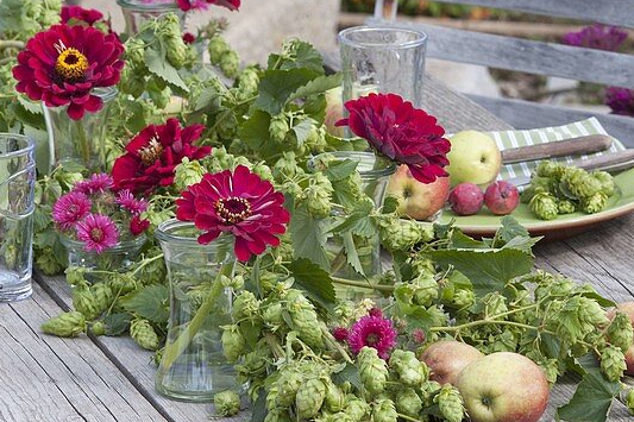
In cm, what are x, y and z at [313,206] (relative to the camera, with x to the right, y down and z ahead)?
(0, 0, 281)

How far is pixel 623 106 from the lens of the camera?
523cm

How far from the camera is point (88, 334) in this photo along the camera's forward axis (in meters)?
3.21

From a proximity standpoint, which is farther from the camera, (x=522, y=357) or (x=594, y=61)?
(x=594, y=61)

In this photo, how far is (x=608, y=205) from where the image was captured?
3663 mm

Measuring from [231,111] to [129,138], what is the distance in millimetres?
349

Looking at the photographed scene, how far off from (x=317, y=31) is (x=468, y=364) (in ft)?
25.0

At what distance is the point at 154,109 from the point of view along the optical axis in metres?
3.67

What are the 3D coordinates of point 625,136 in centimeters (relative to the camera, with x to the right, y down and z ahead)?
(54, -13, 506)

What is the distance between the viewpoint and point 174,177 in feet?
10.4

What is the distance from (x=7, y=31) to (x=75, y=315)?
91 centimetres

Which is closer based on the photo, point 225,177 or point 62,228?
point 225,177

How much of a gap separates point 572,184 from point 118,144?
0.59m

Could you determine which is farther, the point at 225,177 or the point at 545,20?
the point at 545,20

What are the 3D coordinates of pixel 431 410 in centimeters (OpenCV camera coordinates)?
(11, 19, 271)

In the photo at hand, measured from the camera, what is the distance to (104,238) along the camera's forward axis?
130 inches

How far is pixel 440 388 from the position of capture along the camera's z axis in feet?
8.81

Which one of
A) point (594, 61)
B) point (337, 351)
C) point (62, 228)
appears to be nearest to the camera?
point (337, 351)

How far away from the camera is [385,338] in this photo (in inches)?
108

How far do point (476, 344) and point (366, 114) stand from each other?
25cm

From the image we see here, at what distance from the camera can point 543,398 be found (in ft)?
8.81

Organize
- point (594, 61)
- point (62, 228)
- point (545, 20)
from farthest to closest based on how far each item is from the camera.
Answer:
point (545, 20), point (594, 61), point (62, 228)

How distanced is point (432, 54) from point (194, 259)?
8.36ft
